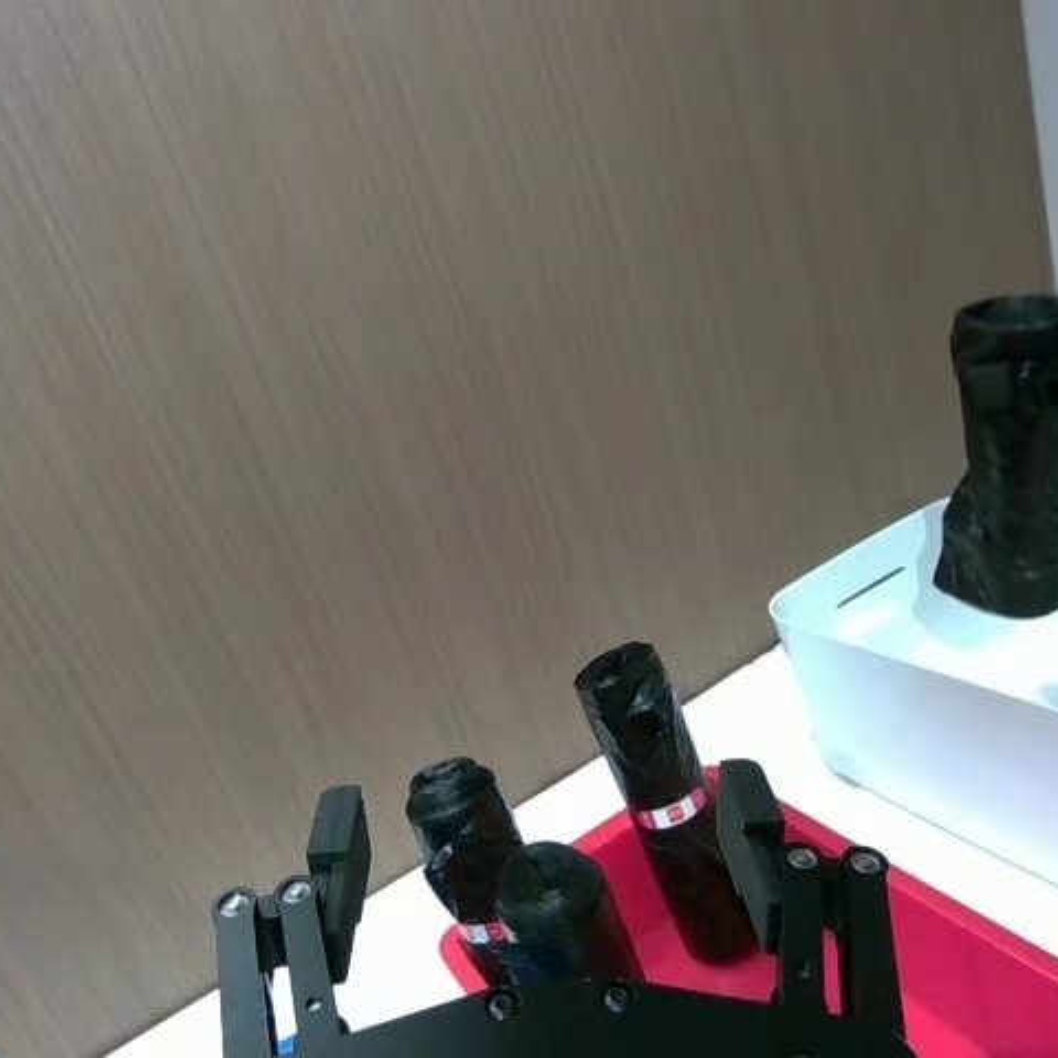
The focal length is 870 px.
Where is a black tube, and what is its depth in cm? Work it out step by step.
Position in the image: (627, 693)
Edges: (608, 651), (736, 956)
Size in the image = sqrt((736 - 608)^2 + (956 - 651)^2) = 331 px
Actual size ≈ 16.1 cm
Distance = focal length * actual size / size in the image = 870 * 16.1 / 331 = 42.3 cm
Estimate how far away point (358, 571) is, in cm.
54.3
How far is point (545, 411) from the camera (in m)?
0.588
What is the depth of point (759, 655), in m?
0.702
